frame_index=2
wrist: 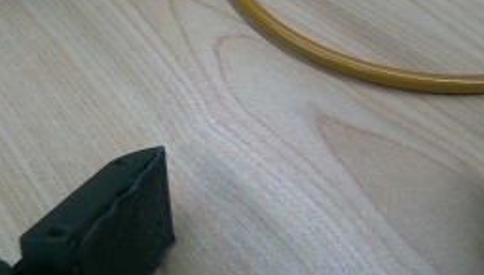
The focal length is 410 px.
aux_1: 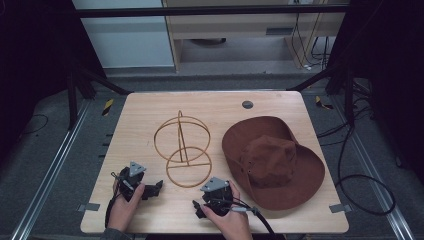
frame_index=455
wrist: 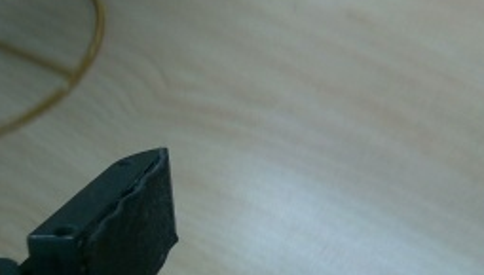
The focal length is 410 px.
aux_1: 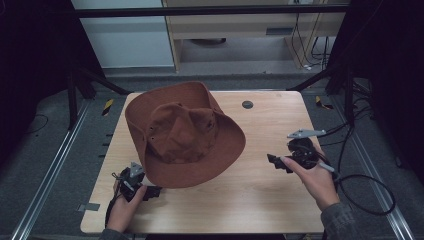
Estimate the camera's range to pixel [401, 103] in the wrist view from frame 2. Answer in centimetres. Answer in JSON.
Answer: {"result_cm": 12.2}
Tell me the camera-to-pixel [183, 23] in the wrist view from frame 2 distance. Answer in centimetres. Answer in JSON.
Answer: {"result_cm": 14.8}
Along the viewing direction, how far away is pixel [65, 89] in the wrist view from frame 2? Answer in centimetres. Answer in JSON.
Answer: {"result_cm": 13.9}
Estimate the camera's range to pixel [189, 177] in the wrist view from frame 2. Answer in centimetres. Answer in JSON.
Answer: {"result_cm": 11.9}
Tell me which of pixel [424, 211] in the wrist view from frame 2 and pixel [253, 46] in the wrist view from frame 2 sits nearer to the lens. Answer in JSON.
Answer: {"result": "pixel [424, 211] in the wrist view from frame 2"}
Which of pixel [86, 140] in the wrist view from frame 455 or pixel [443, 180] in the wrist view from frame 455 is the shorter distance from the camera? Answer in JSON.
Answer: {"result": "pixel [443, 180] in the wrist view from frame 455"}
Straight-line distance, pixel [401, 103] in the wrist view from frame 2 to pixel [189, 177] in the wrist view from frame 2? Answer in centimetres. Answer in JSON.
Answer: {"result_cm": 6.7}
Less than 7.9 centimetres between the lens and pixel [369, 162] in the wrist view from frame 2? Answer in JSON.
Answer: {"result": false}
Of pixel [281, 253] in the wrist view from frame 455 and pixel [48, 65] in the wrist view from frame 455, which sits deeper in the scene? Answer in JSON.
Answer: {"result": "pixel [48, 65] in the wrist view from frame 455"}
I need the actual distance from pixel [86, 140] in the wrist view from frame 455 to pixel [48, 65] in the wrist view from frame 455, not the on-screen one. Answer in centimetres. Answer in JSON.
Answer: {"result_cm": 7.8}
